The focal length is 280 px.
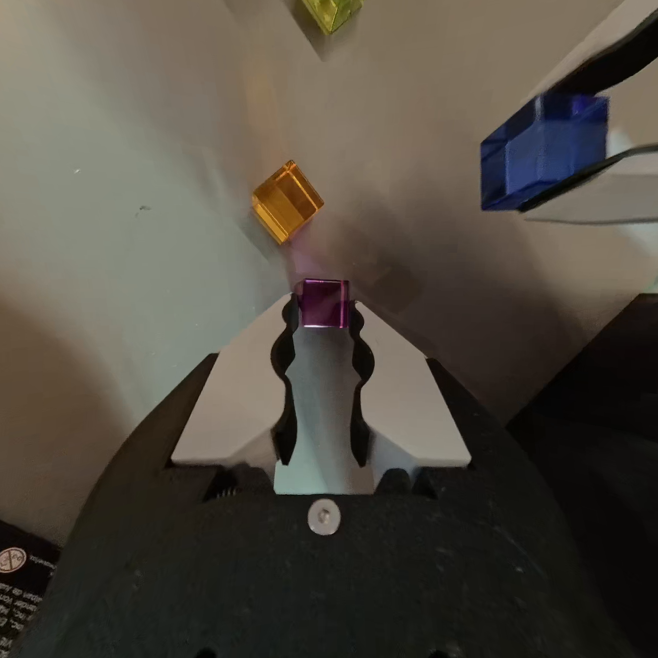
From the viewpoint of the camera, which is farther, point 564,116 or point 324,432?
point 324,432

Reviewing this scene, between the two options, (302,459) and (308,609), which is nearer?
(308,609)

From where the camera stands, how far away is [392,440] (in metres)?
0.067

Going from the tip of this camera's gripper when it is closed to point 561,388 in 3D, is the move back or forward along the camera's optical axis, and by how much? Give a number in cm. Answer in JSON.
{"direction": "forward", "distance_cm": 6.3}

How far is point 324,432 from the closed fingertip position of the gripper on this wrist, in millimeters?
86

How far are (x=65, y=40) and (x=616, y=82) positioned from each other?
0.204 metres

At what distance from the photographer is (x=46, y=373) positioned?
13.5 cm

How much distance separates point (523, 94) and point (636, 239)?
152 millimetres

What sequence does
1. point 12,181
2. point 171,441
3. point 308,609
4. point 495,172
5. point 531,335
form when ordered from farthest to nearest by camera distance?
point 531,335 > point 12,181 > point 495,172 > point 171,441 > point 308,609

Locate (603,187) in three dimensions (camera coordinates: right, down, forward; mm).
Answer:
(72, -37, 72)

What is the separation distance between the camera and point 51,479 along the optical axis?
0.143 meters

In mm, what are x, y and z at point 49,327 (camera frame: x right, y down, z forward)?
(-134, -1, 133)

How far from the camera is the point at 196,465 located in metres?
0.063

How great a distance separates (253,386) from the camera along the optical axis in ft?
0.270

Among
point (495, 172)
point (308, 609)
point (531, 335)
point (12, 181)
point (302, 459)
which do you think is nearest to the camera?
point (308, 609)

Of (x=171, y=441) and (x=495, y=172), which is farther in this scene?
(x=495, y=172)

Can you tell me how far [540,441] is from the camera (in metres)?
0.199

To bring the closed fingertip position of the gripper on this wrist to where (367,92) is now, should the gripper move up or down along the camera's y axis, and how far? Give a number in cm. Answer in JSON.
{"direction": "up", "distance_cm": 11.7}

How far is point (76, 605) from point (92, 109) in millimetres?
176

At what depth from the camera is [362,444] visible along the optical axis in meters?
0.078

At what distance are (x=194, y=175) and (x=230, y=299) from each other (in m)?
0.063

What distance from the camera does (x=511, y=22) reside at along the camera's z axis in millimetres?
166

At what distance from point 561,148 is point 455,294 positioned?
11.3 centimetres

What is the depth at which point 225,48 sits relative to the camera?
0.435 feet

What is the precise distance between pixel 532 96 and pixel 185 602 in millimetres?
149

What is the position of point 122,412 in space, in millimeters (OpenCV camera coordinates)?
(-110, 44, 147)

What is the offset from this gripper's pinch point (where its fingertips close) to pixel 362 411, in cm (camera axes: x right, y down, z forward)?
(0.9, 3.7, -7.8)
